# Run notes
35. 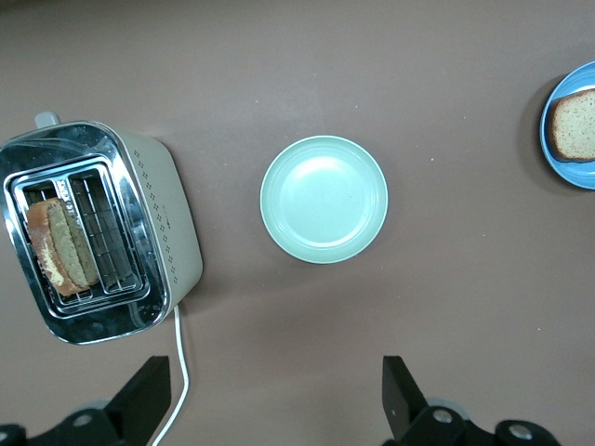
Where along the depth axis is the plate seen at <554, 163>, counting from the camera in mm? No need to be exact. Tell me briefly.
Estimated at 574 millimetres.

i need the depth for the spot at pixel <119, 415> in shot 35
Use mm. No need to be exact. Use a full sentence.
The camera is 113 millimetres from the spot at pixel <119, 415> in shot 35.

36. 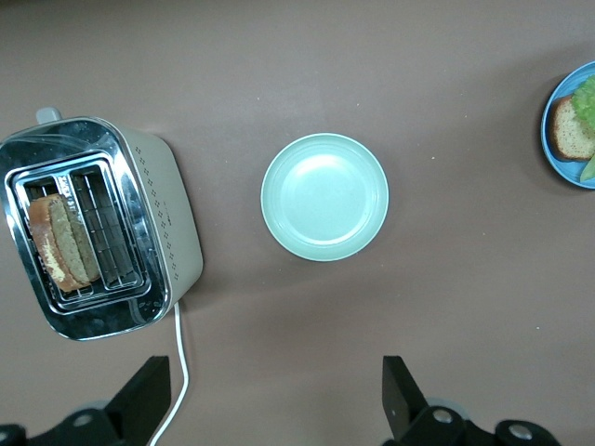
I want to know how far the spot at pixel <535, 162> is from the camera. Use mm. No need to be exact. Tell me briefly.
That's 586 millimetres.

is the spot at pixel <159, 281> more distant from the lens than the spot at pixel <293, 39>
No

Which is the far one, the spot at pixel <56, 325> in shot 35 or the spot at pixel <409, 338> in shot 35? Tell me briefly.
Farther: the spot at pixel <409, 338> in shot 35

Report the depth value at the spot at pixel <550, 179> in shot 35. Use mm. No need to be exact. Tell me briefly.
589 millimetres.

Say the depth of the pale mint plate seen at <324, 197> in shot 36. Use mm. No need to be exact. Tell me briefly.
It's about 576 millimetres away.

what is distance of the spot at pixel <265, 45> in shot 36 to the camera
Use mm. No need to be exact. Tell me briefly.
I'd say 551 millimetres.

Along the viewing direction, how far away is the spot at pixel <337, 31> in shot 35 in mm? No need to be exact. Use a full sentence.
The camera is 551 millimetres from the spot at pixel <337, 31> in shot 35.

